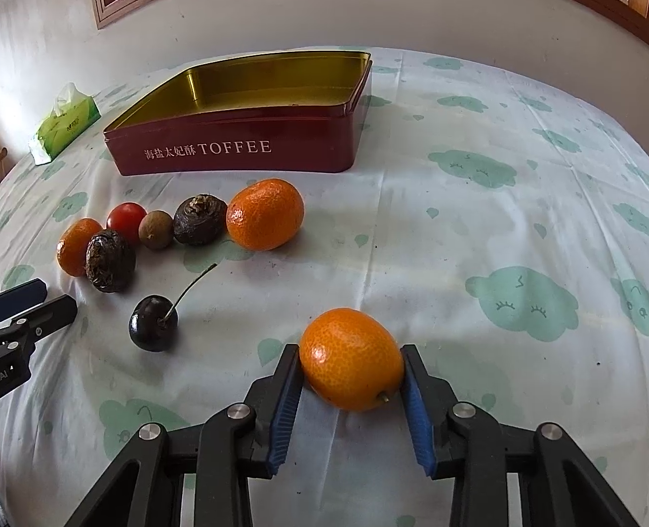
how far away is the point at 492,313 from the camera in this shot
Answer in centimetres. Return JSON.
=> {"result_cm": 13.4}
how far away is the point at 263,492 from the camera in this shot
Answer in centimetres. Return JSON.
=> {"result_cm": 9.3}
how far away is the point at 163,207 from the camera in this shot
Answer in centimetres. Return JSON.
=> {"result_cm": 20.3}
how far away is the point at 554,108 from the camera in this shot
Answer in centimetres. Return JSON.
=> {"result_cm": 31.8}
